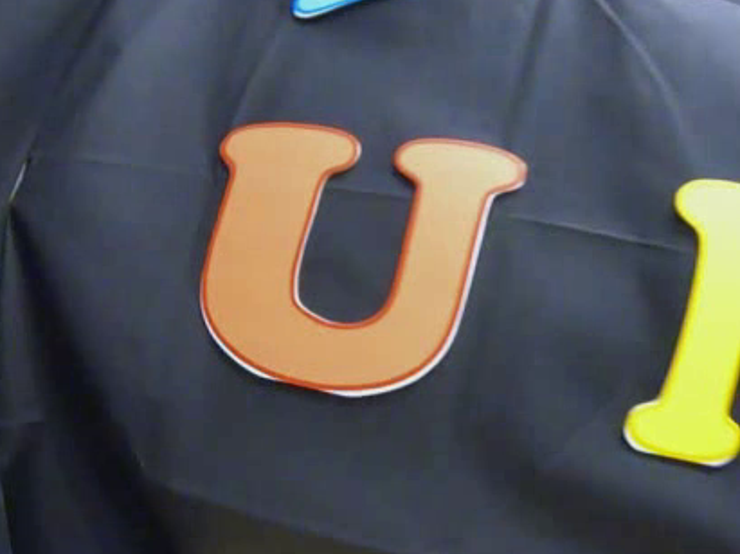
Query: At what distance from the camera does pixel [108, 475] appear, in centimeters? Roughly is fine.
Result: 60 centimeters
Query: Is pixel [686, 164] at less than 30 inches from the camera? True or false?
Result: true
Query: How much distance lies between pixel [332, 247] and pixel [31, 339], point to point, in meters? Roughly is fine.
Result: 0.39 meters
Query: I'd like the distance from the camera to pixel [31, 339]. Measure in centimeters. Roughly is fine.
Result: 61 centimeters
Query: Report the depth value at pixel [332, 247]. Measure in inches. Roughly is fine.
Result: 22 inches
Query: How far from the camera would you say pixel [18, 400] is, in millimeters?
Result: 604 millimeters
